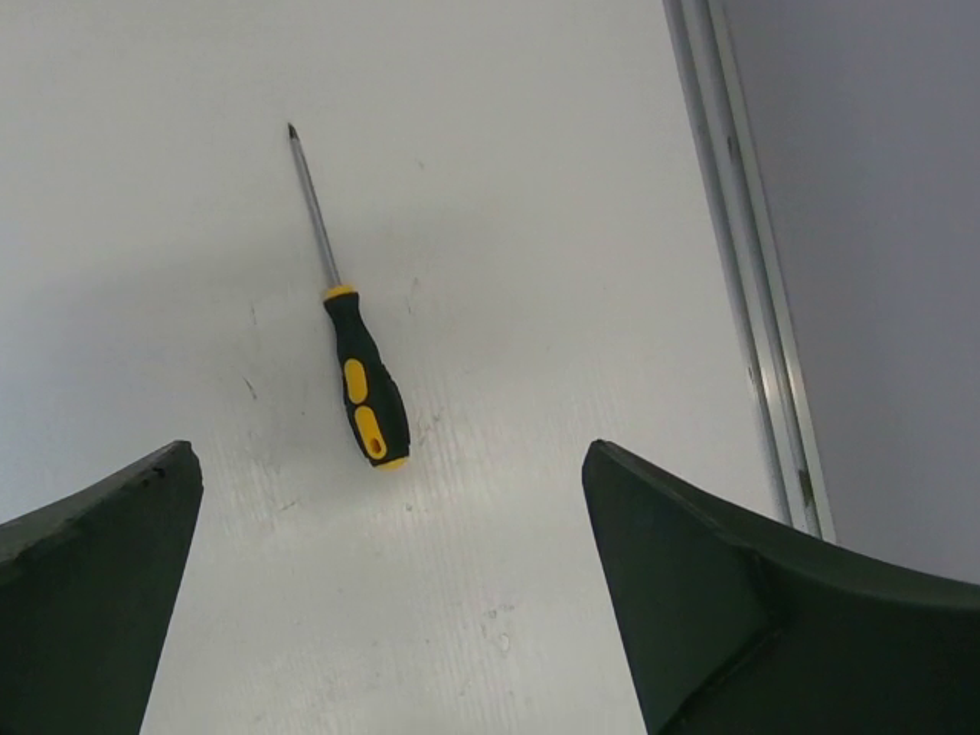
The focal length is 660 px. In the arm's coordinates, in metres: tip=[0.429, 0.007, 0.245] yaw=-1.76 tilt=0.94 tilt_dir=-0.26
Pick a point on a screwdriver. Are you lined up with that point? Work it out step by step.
Screwdriver: pixel (362, 385)
Spot straight below the gripper: (360, 430)
Error right in the picture: about 0.001 m
Error up in the picture: about 0.024 m
Picture right, in the arm's axes = (cos(yaw), sin(yaw)) = (cos(-1.76), sin(-1.76)) = (-0.188, -0.982)
Picture up, in the arm's axes = (-sin(yaw), cos(yaw)) = (0.982, -0.188)
Move = error right * picture right + error up * picture up = 0.001 * (-0.188, -0.982) + 0.024 * (0.982, -0.188) = (0.023, -0.005) m
New position = tip + move = (0.429, 0.007) + (0.023, -0.005) = (0.452, 0.002) m
Distance to move = sqrt(0.023^2 + (-0.005)^2) = 0.024 m
Lined up (within 0.02 m)? 0.024 >= 0.02, so no
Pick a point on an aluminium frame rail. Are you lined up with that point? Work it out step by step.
Aluminium frame rail: pixel (746, 261)
Spot straight below the gripper: (360, 430)
Error right in the picture: about 0.244 m
Error up in the picture: about 0.104 m
Picture right, in the arm's axes = (cos(yaw), sin(yaw)) = (cos(-1.76), sin(-1.76)) = (-0.188, -0.982)
Picture up, in the arm's axes = (-sin(yaw), cos(yaw)) = (0.982, -0.188)
Move = error right * picture right + error up * picture up = 0.244 * (-0.188, -0.982) + 0.104 * (0.982, -0.188) = (0.056, -0.259) m
New position = tip + move = (0.429, 0.007) + (0.056, -0.259) = (0.485, -0.252) m
Distance to move = sqrt(0.056^2 + (-0.259)^2) = 0.265 m
Lined up (within 0.02 m)? 0.265 >= 0.02, so no
